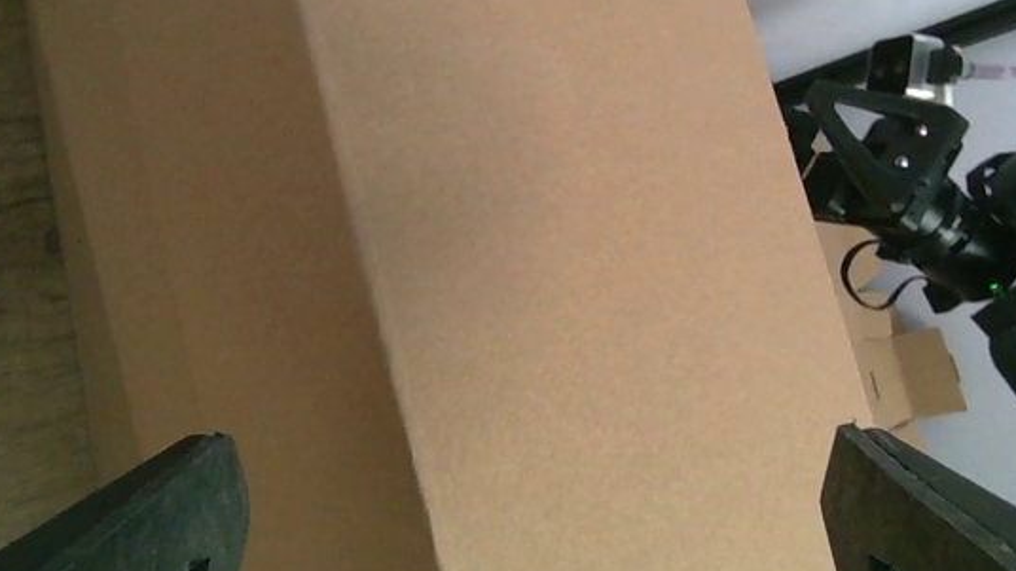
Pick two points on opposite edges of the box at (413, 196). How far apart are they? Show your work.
True span ≈ 23.2 cm
Edges: (64, 250), (786, 139)
Span in the image = √((786 − 64)² + (250 − 139)²) = 730 px
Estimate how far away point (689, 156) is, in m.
0.190
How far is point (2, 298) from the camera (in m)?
0.227
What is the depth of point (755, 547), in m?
0.162
